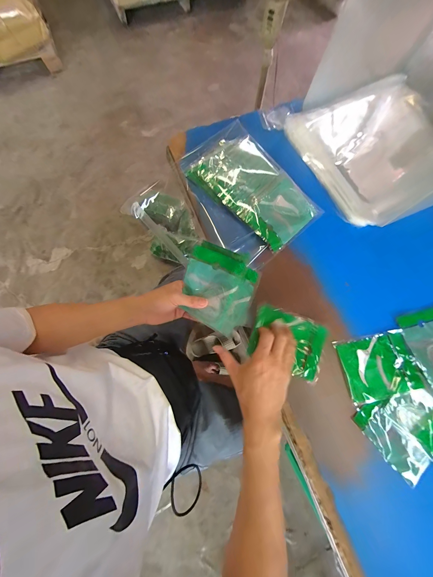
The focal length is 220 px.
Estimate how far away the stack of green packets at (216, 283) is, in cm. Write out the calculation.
Edge pixels: (236, 253), (208, 327)
Real size: about 14.5 cm
Size in the image = sqrt((236 - 208)^2 + (327 - 253)^2) = 79 px
Depth = focal length * real size / size in the image = 220 * 14.5 / 79 = 40.4 cm
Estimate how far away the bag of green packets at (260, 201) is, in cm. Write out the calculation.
Edge pixels: (193, 149), (283, 247)
Real size: about 29.4 cm
Size in the image = sqrt((283 - 193)^2 + (247 - 149)^2) = 133 px
Depth = focal length * real size / size in the image = 220 * 29.4 / 133 = 48.6 cm
